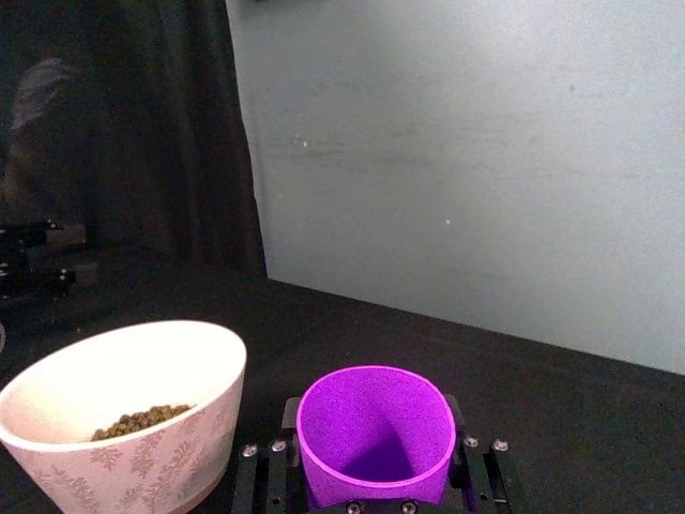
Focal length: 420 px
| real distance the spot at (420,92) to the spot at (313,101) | 24 cm |
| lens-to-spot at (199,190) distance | 97 cm |
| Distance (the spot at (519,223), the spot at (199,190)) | 69 cm |
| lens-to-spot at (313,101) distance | 86 cm |
